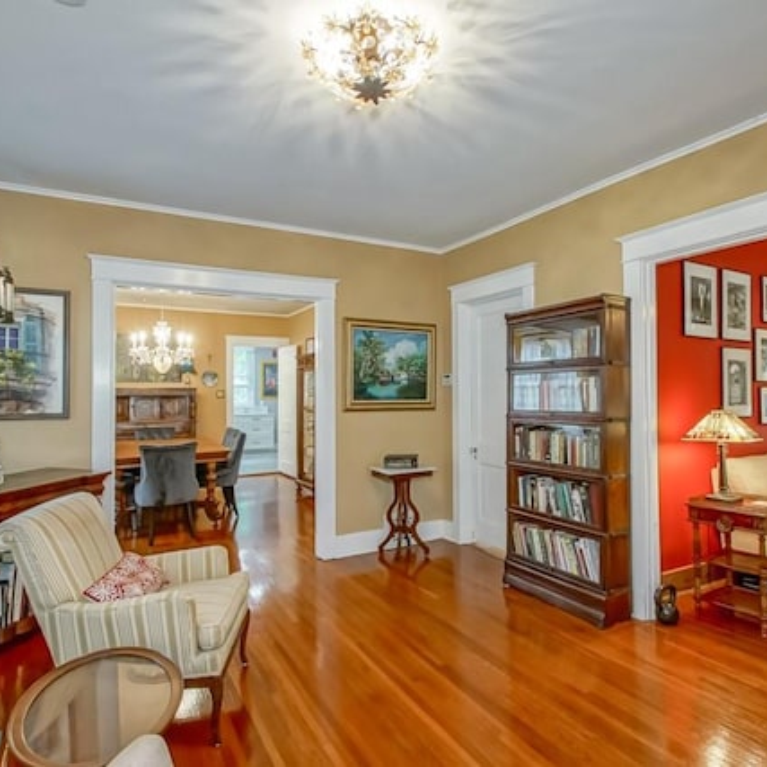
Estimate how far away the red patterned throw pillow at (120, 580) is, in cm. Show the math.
Edge pixels: (82, 594), (164, 574)
Real size ≈ 37.8 cm
Size in the image = √((164 − 82)² + (594 − 574)²) = 84 px
Focal length ≈ 550 px
Distance from the camera = focal length × real size / size in the image = 550 × 37.8 / 84 = 247.5 cm
